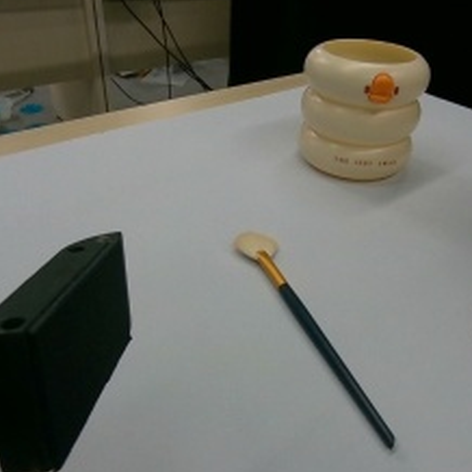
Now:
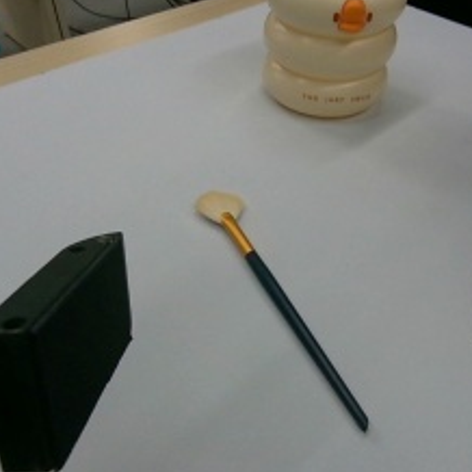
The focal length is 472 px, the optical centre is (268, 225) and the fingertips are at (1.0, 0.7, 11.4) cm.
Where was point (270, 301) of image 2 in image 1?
[300, 328]
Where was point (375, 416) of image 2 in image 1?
[401, 435]
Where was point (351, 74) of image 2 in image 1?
[379, 141]
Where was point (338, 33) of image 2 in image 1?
[369, 103]
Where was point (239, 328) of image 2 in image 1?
[270, 349]
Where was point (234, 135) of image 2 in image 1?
[270, 189]
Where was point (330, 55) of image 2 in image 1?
[360, 122]
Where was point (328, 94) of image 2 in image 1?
[357, 157]
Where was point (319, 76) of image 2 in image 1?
[350, 142]
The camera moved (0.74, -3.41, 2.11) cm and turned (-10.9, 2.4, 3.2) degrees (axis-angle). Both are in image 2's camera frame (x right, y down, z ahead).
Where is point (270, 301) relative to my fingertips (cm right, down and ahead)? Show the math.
In image 1: (300, 328)
Lens distortion: small
With the camera's turn undone = (300, 328) rotated by (10.9, -2.4, -3.2) degrees = (283, 235)
Shift in y = 235 - 301 = -66 px
Pixels from centre = 235 - 225 = 10 px
Depth = (focal length * move down - pixels from centre * move ahead) / shift = (472 * (-3.41) - 10 * 2.11) / (-66) = (-1609.52 - 21.1) / (-66) = -1630.62 / (-66) = 24.7 cm
Right of the camera = (x - centre x) * depth / focal length = (270 - 268) * 24.7 / 472 = 0.1 cm
Down from the camera = (y - centre y) * depth / focal length = (301 - 225) * 24.7 / 472 = 4.0 cm
From the fingertips = (right, down, depth) - fingertips = (0.1, 4.0, 24.7) - (1.0, 0.7, 11.4) = (-0.9, 3.3, 13.3) cm
Between the fingers? no
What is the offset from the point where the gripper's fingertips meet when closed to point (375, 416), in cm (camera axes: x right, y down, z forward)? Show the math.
In image 1: (401, 435)
Lens distortion: small
With the camera's turn undone = (401, 435) rotated by (10.9, -2.4, -3.2) degrees = (381, 327)
Shift in y = 327 - 416 = -89 px
Pixels from centre = 327 - 225 = 102 px
Depth = (focal length * move down - pixels from centre * move ahead) / shift = (472 * (-3.41) - 102 * 2.11) / (-89) = (-1609.52 - 215.22) / (-89) = -1824.74 / (-89) = 20.5 cm
Right of the camera = (x - centre x) * depth / focal length = (375 - 268) * 20.5 / 472 = 4.6 cm
Down from the camera = (y - centre y) * depth / focal length = (416 - 225) * 20.5 / 472 = 8.3 cm
From the fingertips = (right, down, depth) - fingertips = (4.6, 8.3, 20.5) - (1.0, 0.7, 11.4) = (3.6, 7.6, 9.1) cm
Between the fingers? no
